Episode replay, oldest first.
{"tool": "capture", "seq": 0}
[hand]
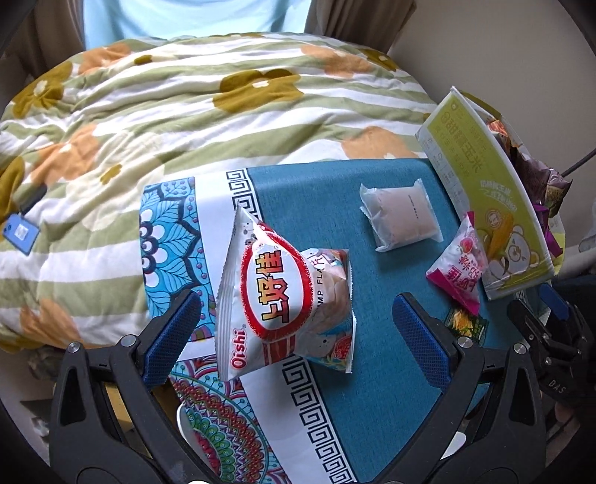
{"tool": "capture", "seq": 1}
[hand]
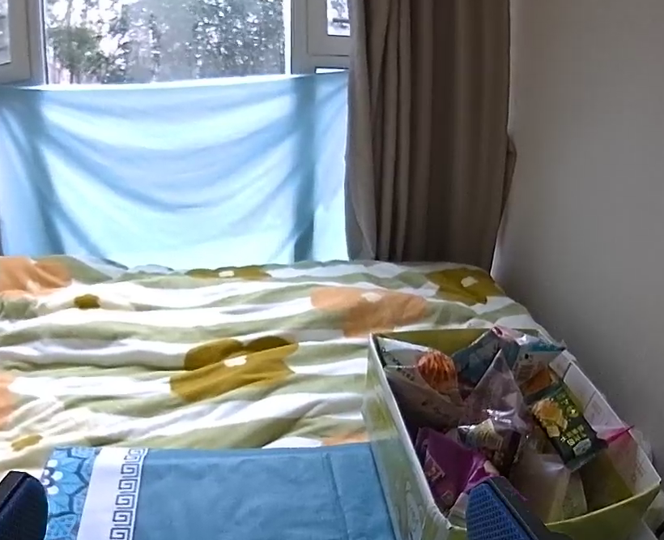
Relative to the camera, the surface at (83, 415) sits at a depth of 82.7 cm.
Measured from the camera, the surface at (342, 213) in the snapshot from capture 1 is 175.6 cm away.
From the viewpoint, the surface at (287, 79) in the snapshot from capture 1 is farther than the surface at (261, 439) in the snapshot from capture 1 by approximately 75.0 cm.
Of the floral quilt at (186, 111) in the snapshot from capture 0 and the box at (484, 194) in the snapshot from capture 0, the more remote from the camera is the floral quilt.
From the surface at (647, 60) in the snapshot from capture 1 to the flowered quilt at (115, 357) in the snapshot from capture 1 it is 138.5 cm.
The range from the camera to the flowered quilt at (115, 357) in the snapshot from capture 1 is 99.8 cm.
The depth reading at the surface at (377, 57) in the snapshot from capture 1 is 138.6 cm.
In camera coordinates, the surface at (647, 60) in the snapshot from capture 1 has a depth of 90.4 cm.
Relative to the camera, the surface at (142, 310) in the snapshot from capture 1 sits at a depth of 116.3 cm.
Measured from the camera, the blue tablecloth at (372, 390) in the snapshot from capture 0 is 17.0 cm away.
